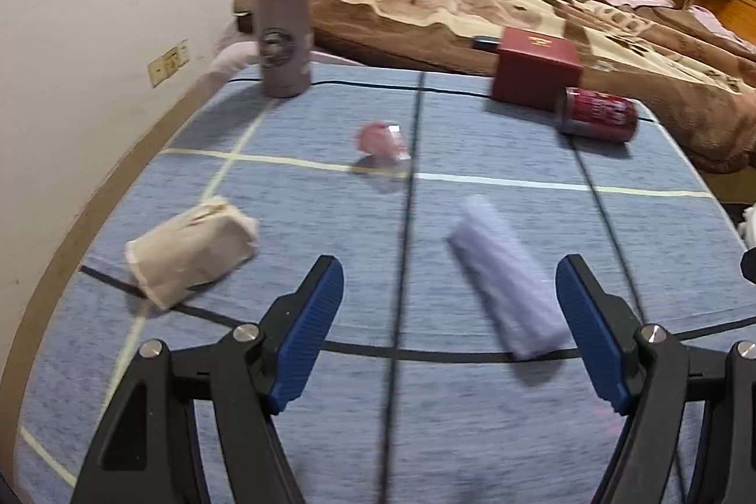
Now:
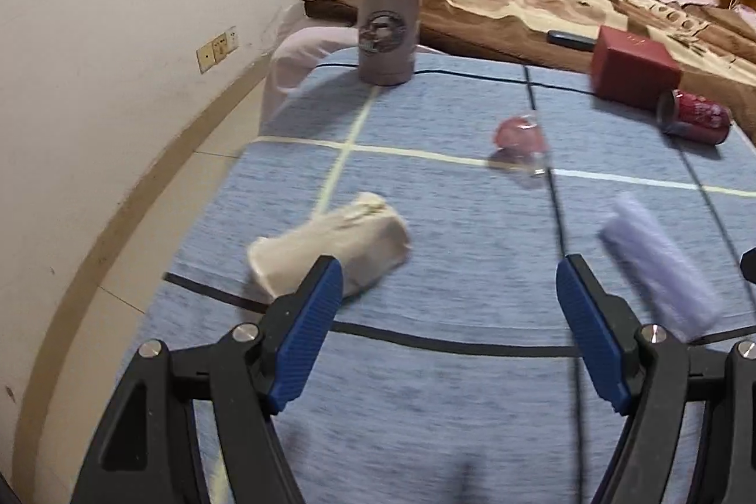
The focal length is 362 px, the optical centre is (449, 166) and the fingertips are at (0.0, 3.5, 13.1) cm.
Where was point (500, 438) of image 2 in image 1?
[307, 429]
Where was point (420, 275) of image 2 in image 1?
[262, 270]
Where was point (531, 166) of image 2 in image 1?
[394, 170]
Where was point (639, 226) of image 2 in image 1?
[481, 231]
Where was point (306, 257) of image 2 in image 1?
[164, 249]
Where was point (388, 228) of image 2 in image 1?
[227, 226]
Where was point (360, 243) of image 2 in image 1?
[203, 238]
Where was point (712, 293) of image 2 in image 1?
[553, 305]
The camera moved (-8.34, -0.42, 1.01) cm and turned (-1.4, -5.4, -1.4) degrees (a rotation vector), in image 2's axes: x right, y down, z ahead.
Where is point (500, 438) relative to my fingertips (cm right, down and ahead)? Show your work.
Match in image 1: (307, 429)
Lens distortion: too large to triangulate
Estimated depth ≈ 13.2 cm
Right of the camera ≈ 2.4 cm
Down from the camera ≈ 12.6 cm
From the fingertips = (right, down, depth) − fingertips = (2.4, 12.6, 13.2) − (0.0, 3.5, 13.1) = (2.4, 9.1, 0.1) cm
Between the fingers? no
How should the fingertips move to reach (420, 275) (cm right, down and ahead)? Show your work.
Match in image 1: (262, 270)
Lens distortion: too large to triangulate
Estimated depth ≈ 20.2 cm
Right of the camera = (x − centre x) × depth / focal length = (420 − 449) × 20.2 / 362 = -1.6 cm
Down from the camera = (y − centre y) × depth / focal length = (275 − 166) × 20.2 / 362 = 6.1 cm
From the fingertips = (right, down, depth) − fingertips = (-1.6, 6.1, 20.2) − (0.0, 3.5, 13.1) = (-1.6, 2.6, 7.1) cm
Between the fingers? no
